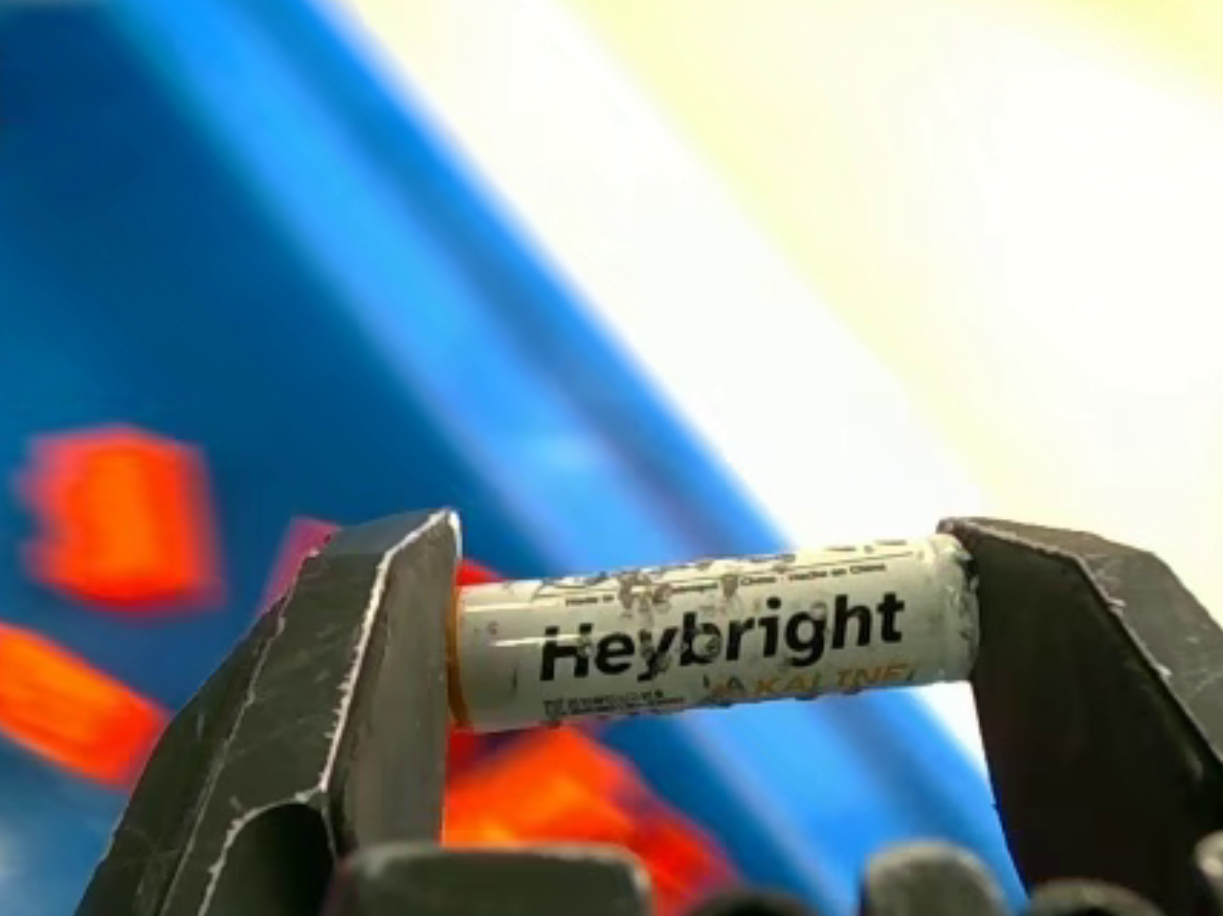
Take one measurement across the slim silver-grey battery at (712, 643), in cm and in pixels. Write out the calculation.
Real size ≈ 1.3 cm
Edges: (703, 560), (719, 706)
Apparent size = √((719 − 703)² + (706 − 560)²) = 147 px
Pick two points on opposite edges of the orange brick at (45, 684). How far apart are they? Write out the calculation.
Real size ≈ 1.7 cm
Edges: (14, 739), (65, 652)
Apparent size = √((65 − 14)² + (739 − 652)²) = 101 px
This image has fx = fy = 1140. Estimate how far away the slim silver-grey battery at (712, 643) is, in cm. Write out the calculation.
Depth = focal length × real size / apparent size = 1140 × 1.3 / 147 = 10.1 cm
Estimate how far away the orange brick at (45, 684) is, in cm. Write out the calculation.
Depth = focal length × real size / apparent size = 1140 × 1.7 / 101 = 19.2 cm
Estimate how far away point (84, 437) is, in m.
0.217
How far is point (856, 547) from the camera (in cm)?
10.3
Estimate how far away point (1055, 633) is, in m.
0.084
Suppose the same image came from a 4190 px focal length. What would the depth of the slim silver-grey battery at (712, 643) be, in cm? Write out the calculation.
Depth = focal length × real size / apparent size = 4190 × 1.3 / 147 = 37.1 cm
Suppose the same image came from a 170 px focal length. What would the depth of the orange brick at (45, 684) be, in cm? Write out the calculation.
Depth = focal length × real size / apparent size = 170 × 1.7 / 101 = 2.9 cm
